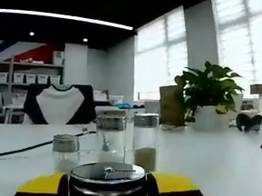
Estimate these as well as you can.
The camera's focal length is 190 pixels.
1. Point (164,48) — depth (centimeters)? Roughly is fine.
372 cm
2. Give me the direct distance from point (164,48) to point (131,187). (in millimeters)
3831 mm
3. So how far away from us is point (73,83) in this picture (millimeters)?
5067 mm
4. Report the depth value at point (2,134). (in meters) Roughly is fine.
0.61 m
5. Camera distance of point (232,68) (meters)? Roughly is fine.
2.45 m
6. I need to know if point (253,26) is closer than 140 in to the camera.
yes
